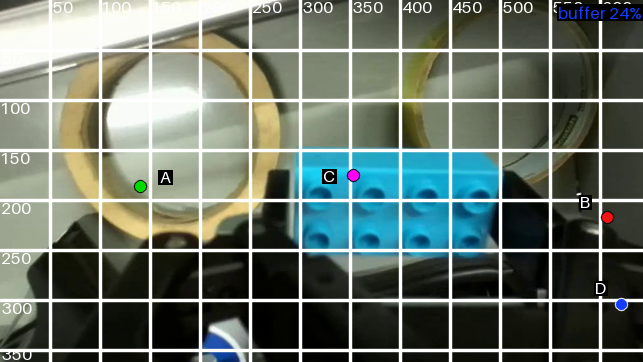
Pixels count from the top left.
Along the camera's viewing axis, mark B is 25.9 cm out.
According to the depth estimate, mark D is 8.9 cm from the camera.
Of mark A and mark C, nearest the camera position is mark C.
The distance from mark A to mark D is 25.8 cm.
